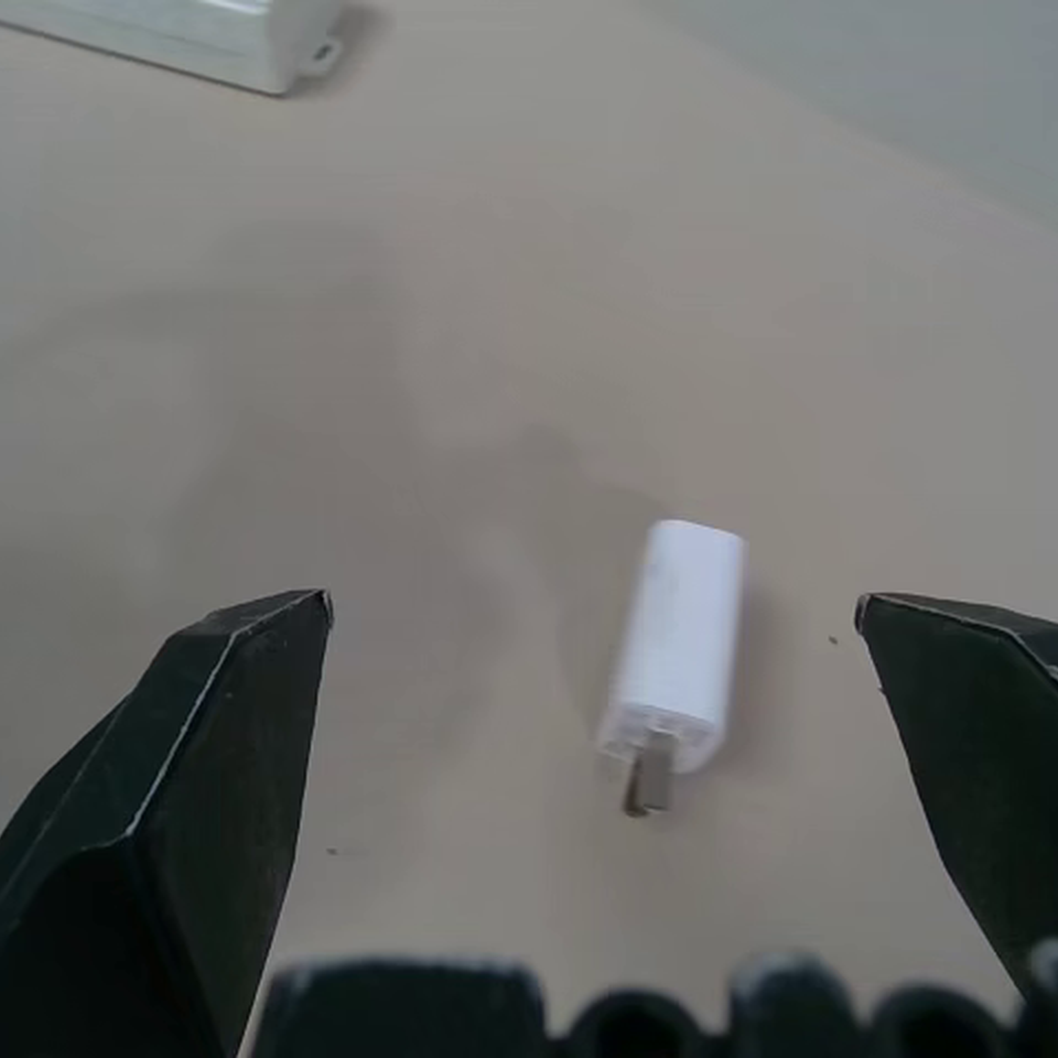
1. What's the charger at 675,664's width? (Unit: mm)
23 mm
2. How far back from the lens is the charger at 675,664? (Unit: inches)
6.8 in
